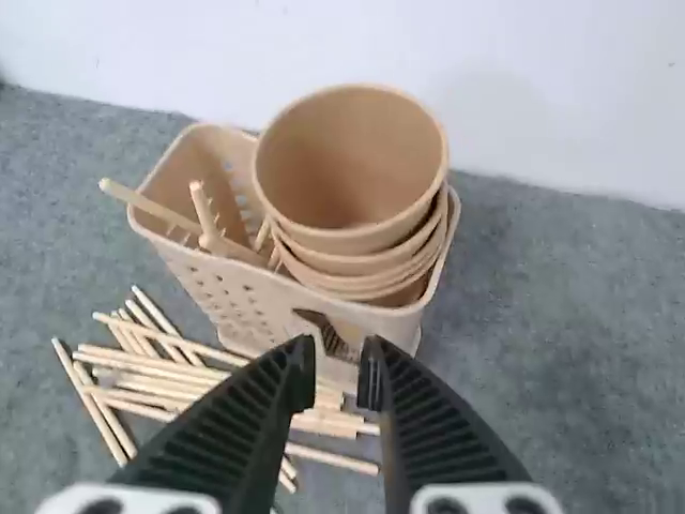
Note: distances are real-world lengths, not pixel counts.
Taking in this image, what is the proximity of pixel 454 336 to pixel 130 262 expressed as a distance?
271 millimetres

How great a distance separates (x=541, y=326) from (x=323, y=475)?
0.194 metres

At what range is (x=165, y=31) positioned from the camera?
0.411 meters

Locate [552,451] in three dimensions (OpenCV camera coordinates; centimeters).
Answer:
(13.3, 12.9, 32.2)

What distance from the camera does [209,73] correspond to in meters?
0.437

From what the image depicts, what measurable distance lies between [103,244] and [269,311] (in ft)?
0.777

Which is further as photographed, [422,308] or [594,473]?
[594,473]

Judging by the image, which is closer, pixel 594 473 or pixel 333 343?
pixel 333 343

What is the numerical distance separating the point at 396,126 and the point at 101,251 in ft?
1.030

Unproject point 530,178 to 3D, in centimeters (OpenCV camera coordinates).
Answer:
(16.2, -7.3, 44.2)

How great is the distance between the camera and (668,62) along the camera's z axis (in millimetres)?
333

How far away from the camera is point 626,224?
0.417 metres

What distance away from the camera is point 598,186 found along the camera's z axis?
43.0 cm

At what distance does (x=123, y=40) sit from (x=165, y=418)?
326 millimetres

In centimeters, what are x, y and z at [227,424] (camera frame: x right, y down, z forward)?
(-2.4, 3.2, 9.2)

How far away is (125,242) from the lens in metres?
0.415

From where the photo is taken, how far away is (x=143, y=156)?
466 mm

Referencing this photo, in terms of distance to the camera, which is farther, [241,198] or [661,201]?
[661,201]

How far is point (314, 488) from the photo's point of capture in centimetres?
31.3

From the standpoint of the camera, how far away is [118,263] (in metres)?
0.404

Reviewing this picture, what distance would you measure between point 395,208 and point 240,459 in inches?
6.89

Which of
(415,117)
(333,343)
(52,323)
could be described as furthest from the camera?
(52,323)

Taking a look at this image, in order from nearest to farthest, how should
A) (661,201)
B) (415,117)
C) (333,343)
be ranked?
(415,117)
(333,343)
(661,201)
